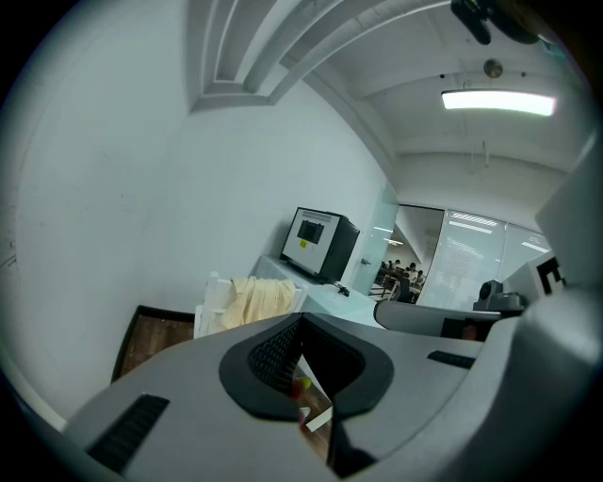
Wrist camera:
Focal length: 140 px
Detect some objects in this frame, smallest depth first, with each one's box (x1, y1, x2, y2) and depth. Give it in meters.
1. white chair: [193, 271, 308, 338]; 0.360 m
2. beige cloth: [221, 277, 295, 329]; 0.393 m
3. black and white machine: [281, 208, 359, 282]; 0.932 m
4. glass door: [351, 182, 399, 296]; 2.285 m

